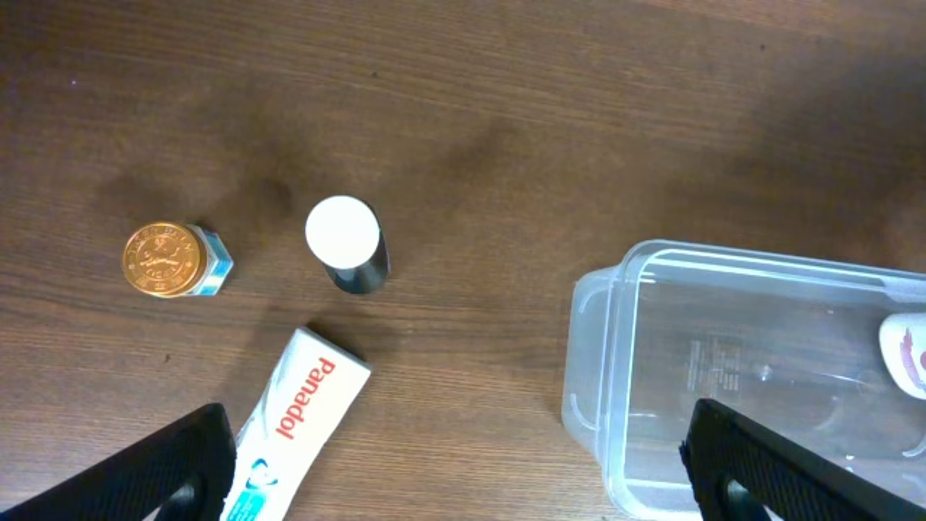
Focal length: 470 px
Query: Which way should I jog the tool to line it up with the white toothpaste box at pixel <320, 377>, left or right?
[1] right
[2] left
Result: [2] left
Query: How deep is the white cap at pixel <342, 225> relative to the fingertips, in the gripper's pointing direction?
[1] 2.9 cm
[2] 5.8 cm
[3] 11.4 cm
[4] 1.5 cm
Result: [3] 11.4 cm
Query: What side-to-side motion aligns the claw with the white cap at pixel <342, 225>?
[1] 5.1 cm to the right
[2] 5.1 cm to the left
Result: [2] 5.1 cm to the left
Query: how far ahead of the gripper tips is the white toothpaste box along its axis
[1] 14.1 cm
[2] 20.4 cm
[3] 29.7 cm
Result: [1] 14.1 cm
